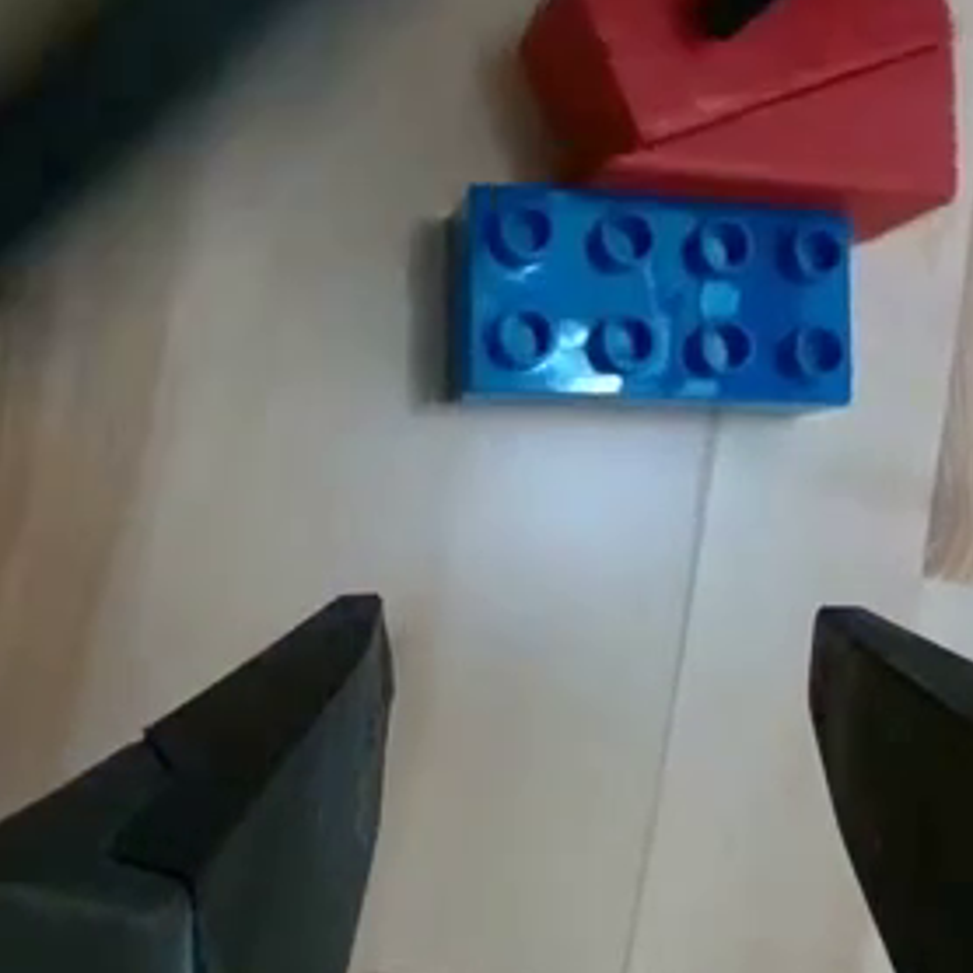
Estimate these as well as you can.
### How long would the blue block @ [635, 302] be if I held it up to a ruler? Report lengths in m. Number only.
0.065

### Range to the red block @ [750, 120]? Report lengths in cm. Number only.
17.7

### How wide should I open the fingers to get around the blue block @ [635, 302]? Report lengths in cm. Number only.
3.2

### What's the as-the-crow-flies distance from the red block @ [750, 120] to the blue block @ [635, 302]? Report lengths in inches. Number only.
1.3

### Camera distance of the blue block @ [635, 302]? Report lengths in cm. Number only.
17.9

